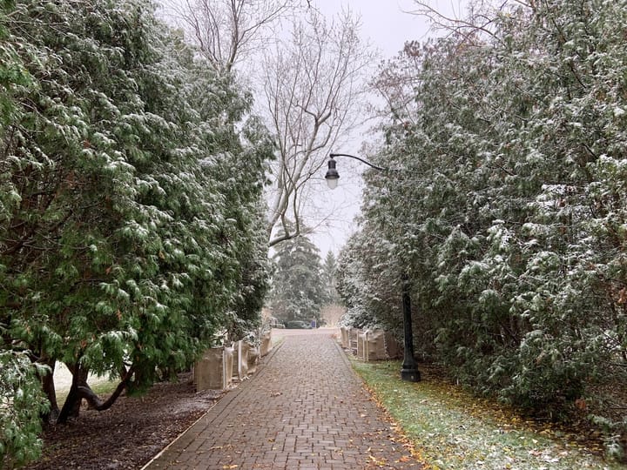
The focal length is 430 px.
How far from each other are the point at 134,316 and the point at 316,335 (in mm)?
25643

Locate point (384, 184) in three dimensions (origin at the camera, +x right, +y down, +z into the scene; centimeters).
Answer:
(155, -112, 936)

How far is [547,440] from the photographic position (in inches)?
210

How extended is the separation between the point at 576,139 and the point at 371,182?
5.99 metres

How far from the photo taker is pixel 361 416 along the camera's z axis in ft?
23.6

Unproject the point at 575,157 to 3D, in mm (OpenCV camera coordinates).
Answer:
(3298, -971, 5387)

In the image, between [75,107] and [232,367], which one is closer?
[75,107]

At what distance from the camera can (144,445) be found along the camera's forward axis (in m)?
6.09

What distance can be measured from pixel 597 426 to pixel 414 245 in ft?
13.4

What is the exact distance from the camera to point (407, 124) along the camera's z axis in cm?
906

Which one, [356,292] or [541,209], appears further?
[356,292]

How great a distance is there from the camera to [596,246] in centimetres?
498

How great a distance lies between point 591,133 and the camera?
5035 millimetres

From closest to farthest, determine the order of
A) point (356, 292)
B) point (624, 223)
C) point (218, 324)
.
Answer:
point (624, 223) → point (218, 324) → point (356, 292)

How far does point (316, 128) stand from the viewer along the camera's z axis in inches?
637

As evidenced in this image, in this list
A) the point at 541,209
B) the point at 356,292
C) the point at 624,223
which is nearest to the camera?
the point at 624,223

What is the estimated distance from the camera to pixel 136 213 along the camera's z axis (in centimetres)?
478

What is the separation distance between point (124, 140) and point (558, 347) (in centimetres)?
571

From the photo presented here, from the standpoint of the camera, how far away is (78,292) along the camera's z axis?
4.57 metres

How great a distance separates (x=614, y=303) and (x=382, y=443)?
129 inches

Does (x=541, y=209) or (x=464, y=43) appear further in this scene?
(x=464, y=43)

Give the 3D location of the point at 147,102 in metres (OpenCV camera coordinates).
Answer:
(-2.34, -1.87, 6.02)

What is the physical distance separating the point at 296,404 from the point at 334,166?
4.98 metres
